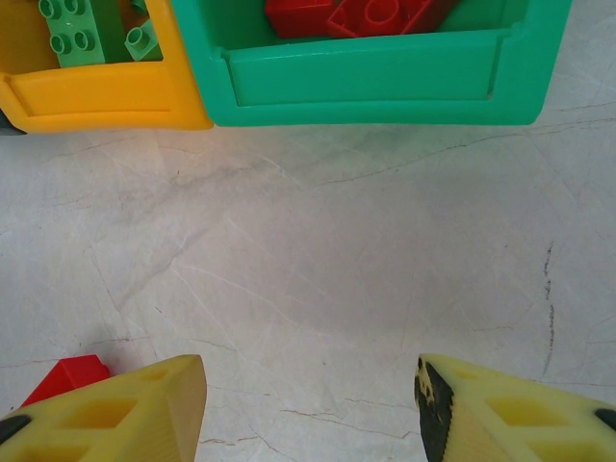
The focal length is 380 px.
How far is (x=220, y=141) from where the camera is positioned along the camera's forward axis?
0.629 feet

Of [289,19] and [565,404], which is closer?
[565,404]

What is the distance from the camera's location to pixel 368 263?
0.511ft

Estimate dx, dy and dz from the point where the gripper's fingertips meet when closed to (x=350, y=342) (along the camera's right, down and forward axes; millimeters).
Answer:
(18, 9, 59)

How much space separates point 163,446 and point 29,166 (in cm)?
24.0

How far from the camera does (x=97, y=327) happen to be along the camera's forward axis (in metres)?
0.197

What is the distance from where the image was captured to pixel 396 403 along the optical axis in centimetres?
14.3

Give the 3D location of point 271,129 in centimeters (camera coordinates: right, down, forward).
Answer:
(-1.5, -5.0, 18.3)

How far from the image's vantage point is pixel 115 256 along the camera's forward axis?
202 mm

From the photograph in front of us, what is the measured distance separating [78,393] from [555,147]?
0.165 meters

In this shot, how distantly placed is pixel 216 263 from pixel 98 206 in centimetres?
8.6

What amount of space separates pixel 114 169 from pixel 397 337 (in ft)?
0.577

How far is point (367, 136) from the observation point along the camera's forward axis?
0.544 feet

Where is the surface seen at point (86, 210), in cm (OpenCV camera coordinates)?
(-12.4, -1.3, 21.5)

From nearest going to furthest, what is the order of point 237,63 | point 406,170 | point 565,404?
point 565,404 → point 237,63 → point 406,170

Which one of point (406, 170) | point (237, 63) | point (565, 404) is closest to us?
point (565, 404)

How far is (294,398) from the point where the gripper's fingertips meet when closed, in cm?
7.2

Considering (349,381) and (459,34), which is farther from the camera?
(349,381)

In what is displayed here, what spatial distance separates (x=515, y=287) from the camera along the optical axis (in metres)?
0.136

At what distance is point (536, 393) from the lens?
0.227 feet

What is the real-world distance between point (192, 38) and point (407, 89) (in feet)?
0.255

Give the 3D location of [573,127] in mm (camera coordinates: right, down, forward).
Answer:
(100, -39, 139)

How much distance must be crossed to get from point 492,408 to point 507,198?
0.324 ft

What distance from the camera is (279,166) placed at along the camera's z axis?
0.583ft

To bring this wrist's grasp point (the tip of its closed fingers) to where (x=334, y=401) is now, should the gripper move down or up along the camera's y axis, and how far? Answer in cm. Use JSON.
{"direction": "down", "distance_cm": 3.3}

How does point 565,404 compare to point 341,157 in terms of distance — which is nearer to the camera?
point 565,404

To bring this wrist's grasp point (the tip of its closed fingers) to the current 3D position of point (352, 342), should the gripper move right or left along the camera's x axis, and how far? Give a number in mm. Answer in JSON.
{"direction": "right", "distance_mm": 18}
